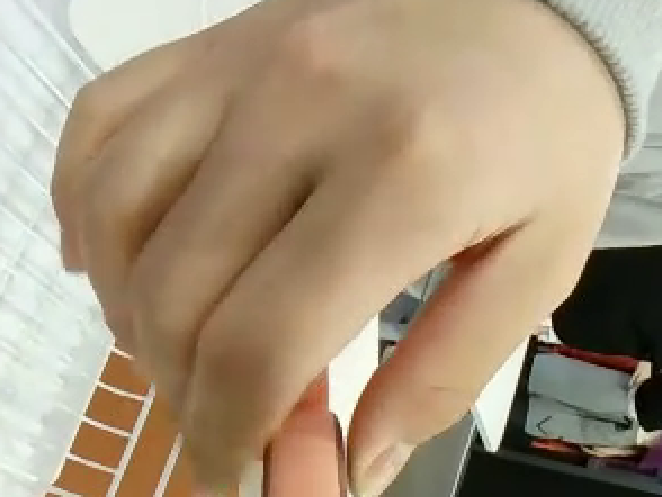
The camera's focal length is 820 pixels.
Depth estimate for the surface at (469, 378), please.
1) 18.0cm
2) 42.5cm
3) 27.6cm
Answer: 1)
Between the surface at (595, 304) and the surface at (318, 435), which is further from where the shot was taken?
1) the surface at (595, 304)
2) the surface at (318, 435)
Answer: 1)
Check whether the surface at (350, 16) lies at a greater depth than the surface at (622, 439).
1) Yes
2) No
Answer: 2)
